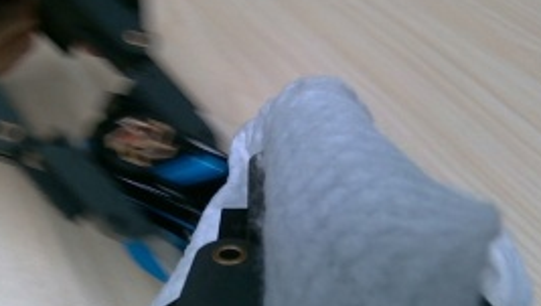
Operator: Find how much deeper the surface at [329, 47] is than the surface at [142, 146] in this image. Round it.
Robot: 12 centimeters
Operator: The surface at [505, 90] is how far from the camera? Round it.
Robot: 25 centimeters
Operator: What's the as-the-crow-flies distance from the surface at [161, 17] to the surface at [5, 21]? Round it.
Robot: 12 centimeters
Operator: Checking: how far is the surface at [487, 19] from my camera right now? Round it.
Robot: 29 centimeters
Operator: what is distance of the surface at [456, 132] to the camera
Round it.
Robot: 23 centimeters
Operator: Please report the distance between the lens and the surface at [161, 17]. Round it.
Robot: 26 centimeters
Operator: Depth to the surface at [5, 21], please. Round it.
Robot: 15 centimeters
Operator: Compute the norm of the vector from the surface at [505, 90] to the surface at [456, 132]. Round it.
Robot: 5 centimeters
